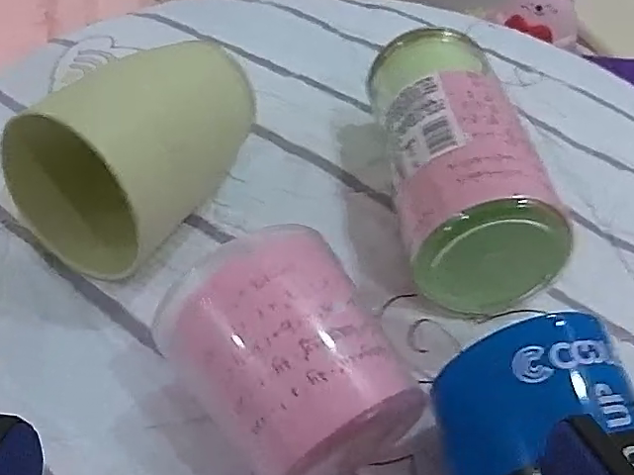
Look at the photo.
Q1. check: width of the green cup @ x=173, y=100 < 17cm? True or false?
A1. true

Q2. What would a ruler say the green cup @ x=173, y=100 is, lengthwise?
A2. close to 11.8cm

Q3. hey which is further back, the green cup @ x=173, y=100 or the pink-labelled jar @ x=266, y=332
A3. That's the green cup.

